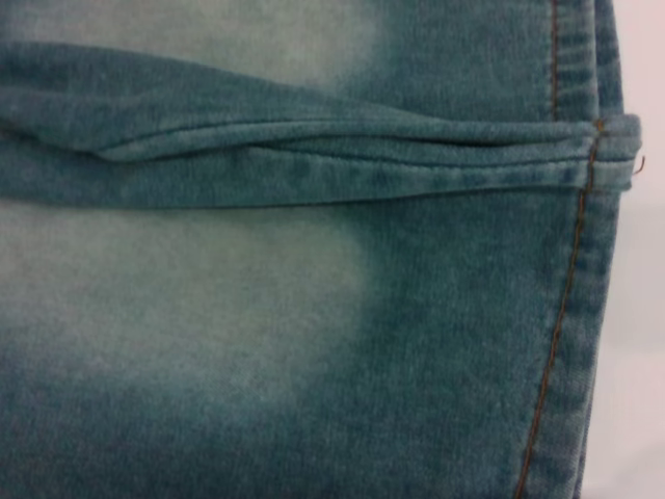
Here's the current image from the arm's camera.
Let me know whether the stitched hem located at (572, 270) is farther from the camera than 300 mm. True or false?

False

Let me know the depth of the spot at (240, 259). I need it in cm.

About 23.4 cm

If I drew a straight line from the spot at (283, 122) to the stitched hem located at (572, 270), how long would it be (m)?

About 0.111 m

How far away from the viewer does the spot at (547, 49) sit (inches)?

About 9.8 in

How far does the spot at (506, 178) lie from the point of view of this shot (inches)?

About 8.0 in

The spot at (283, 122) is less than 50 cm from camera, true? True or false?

True

